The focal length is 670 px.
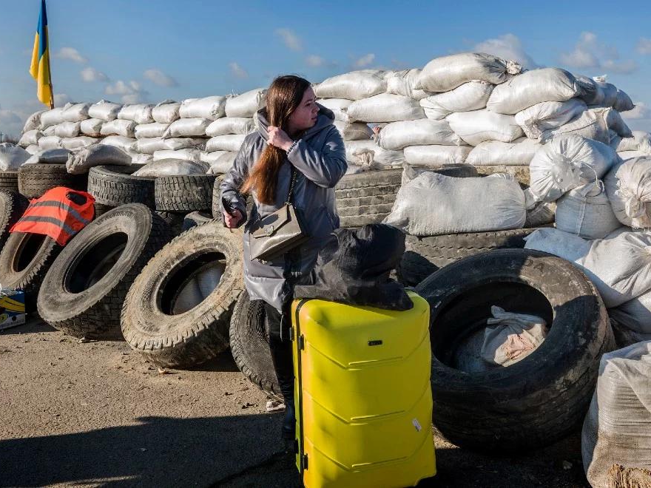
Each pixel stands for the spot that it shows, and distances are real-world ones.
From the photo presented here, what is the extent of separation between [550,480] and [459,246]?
170cm

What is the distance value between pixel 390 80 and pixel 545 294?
389 cm

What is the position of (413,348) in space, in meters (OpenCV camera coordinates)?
(0.33, 0.39, 2.52)

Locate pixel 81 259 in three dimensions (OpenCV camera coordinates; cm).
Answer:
(-224, 15, 608)

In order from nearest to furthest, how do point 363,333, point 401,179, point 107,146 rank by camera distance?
1. point 363,333
2. point 401,179
3. point 107,146

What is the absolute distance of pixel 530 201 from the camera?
433 cm

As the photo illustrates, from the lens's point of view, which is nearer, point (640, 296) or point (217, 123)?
point (640, 296)

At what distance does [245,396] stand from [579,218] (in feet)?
7.50

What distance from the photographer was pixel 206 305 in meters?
4.32

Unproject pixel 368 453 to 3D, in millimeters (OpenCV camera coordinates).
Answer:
(163, 789, 2513)

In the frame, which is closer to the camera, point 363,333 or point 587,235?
point 363,333

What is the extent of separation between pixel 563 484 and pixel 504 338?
2.79 ft

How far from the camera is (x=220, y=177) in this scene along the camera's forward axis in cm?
613

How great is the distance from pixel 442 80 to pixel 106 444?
4274 millimetres

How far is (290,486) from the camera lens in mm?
2873

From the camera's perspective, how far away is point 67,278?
5.85 m

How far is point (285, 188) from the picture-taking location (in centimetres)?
280

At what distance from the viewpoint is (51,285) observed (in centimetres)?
572

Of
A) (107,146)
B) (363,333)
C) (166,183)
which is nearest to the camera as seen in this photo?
(363,333)

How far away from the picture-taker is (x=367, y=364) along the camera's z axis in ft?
8.02

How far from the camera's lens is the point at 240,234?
4791 mm

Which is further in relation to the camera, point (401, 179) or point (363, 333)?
point (401, 179)

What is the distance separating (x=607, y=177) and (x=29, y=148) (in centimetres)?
985
